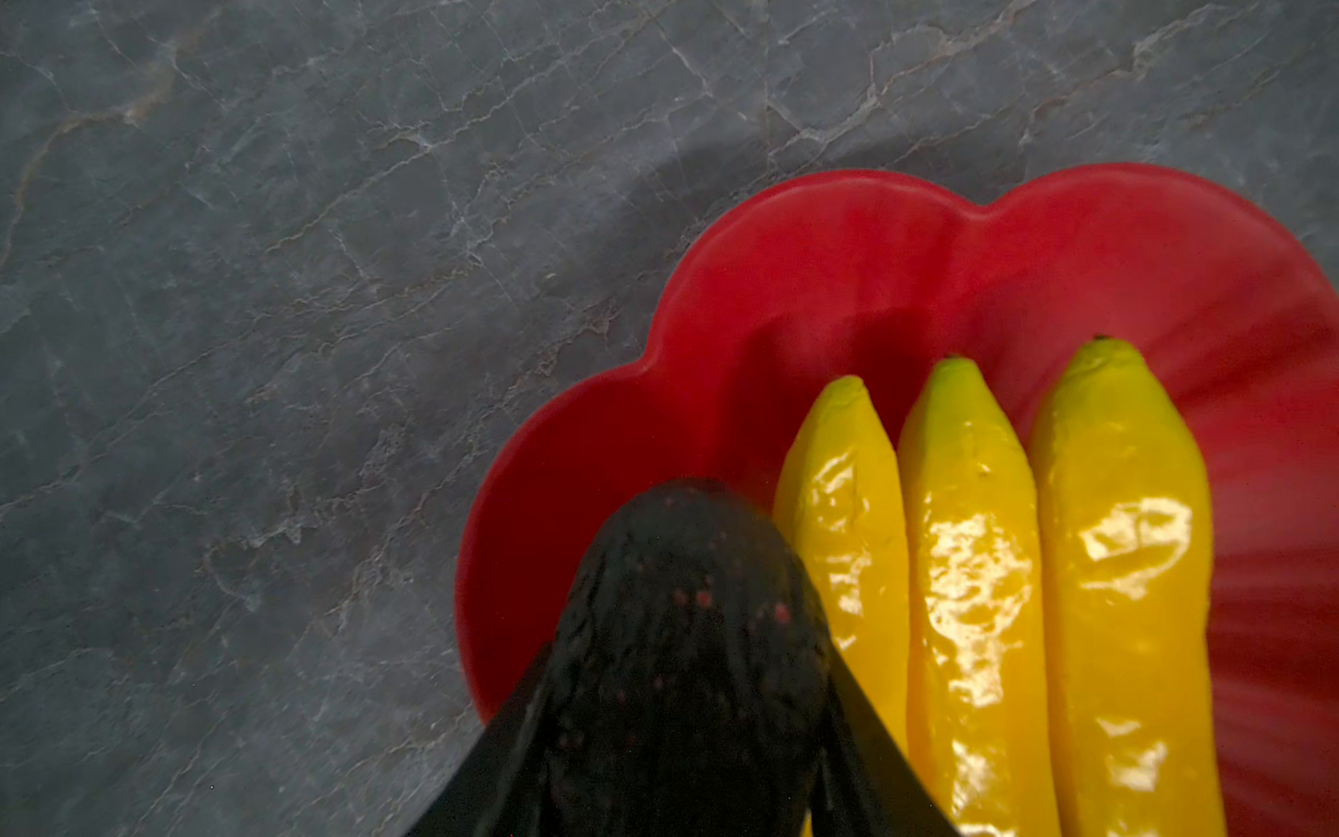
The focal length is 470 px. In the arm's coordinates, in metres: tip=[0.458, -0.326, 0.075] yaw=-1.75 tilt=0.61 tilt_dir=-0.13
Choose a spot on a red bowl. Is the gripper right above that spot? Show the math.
Red bowl: at (862, 274)
Spot straight below the gripper: (677, 598)
Gap right in the image ≈ 0.050 m
Gap up in the image ≈ 0.087 m
Image right, in the arm's axes = (cos(yaw), sin(yaw)) = (cos(-1.75), sin(-1.75)) = (-0.178, -0.984)
Image up, in the arm's axes = (-sin(yaw), cos(yaw)) = (0.984, -0.178)
Move = gap right * image right + gap up * image up = 0.050 * (-0.178, -0.984) + 0.087 * (0.984, -0.178) = (0.077, -0.065) m
Goal = tip + move = (0.458, -0.326) + (0.077, -0.065) = (0.535, -0.391) m
Distance to move = sqrt(0.077^2 + (-0.065)^2) = 0.101 m
Lined up (within 0.02 m)? 0.101 >= 0.02, so no
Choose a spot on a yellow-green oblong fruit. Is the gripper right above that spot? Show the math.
Yellow-green oblong fruit: at (1118, 463)
Spot straight below the gripper: (677, 598)
Gap right in the image ≈ 0.095 m
Gap up in the image ≈ 0.040 m
Image right, in the arm's axes = (cos(yaw), sin(yaw)) = (cos(-1.75), sin(-1.75)) = (-0.178, -0.984)
Image up, in the arm's axes = (-sin(yaw), cos(yaw)) = (0.984, -0.178)
Move = gap right * image right + gap up * image up = 0.095 * (-0.178, -0.984) + 0.040 * (0.984, -0.178) = (0.022, -0.101) m
Goal = tip + move = (0.458, -0.326) + (0.022, -0.101) = (0.480, -0.427) m
Distance to move = sqrt(0.022^2 + (-0.101)^2) = 0.103 m
Lined up (within 0.02 m)? 0.103 >= 0.02, so no
